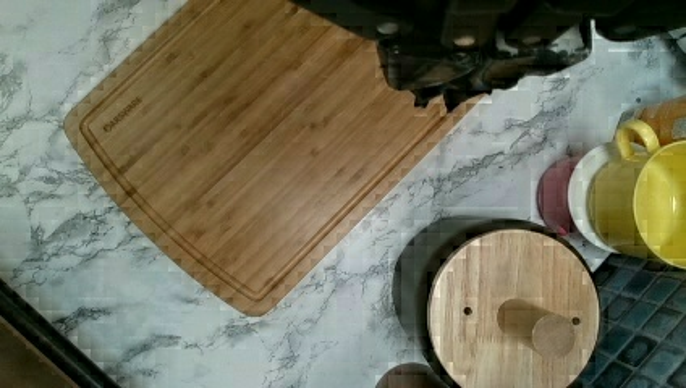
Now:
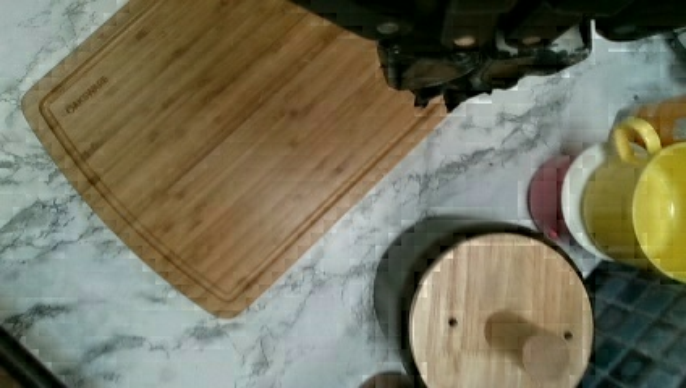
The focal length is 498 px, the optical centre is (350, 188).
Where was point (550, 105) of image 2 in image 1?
[556, 110]
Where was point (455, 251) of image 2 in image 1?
[468, 247]
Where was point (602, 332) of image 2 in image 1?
[610, 320]
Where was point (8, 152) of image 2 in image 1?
[52, 169]
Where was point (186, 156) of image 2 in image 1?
[215, 167]
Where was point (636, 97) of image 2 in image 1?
[639, 100]
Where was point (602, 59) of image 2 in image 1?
[603, 60]
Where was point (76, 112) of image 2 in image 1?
[113, 130]
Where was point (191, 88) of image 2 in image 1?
[218, 104]
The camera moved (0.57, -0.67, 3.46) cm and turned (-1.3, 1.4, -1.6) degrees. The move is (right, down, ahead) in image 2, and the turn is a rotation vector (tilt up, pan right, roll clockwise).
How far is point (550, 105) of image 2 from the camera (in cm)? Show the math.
In image 1: (556, 110)
Lens distortion: small
Corrected for the turn = (556, 110) rotated by (1.3, -1.4, 1.6) degrees = (545, 105)
Disparity in x = 545 - 550 = -5 px, too small to triangulate
Depth by eye ≈ 54.8 cm
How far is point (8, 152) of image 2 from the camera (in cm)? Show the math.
In image 1: (52, 169)
Lens distortion: small
Corrected for the turn = (52, 169) rotated by (1.3, -1.4, 1.6) degrees = (36, 149)
Disparity in x = 36 - 8 = 28 px
Pixels from centre = 36 - 350 = -314 px
Depth = (focal length × move right - pixels from centre × move ahead) / disparity = (498 × 0.57 - (-314) × 3.46) / 28 = (283.86 - (-1086.44)) / 28 = 1370.3 / 28 = 48.9 cm
